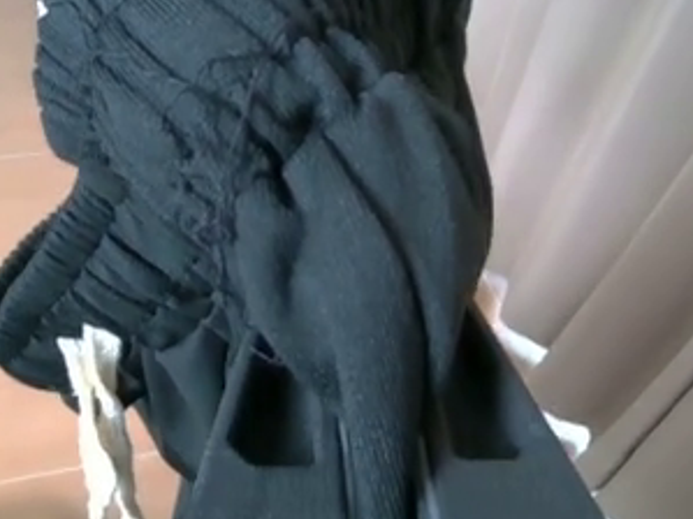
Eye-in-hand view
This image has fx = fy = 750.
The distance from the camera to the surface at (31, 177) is 158 centimeters.
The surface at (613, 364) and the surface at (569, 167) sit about 36 centimeters from each other.
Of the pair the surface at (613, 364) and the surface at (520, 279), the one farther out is the surface at (520, 279).
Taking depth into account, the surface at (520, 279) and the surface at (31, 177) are 106 centimeters apart.
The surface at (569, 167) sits 137 centimeters from the camera.
